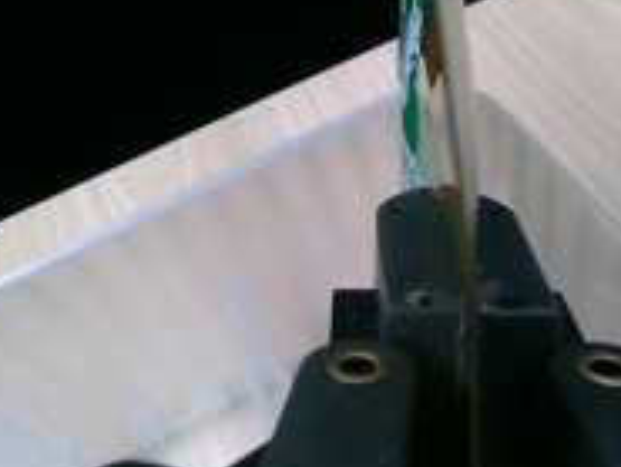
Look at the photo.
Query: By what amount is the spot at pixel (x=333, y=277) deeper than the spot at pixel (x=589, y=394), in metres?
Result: Approximately 0.183 m
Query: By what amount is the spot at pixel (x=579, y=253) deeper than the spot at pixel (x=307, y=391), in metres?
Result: Approximately 0.122 m
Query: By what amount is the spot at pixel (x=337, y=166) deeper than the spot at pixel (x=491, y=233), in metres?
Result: Approximately 0.127 m
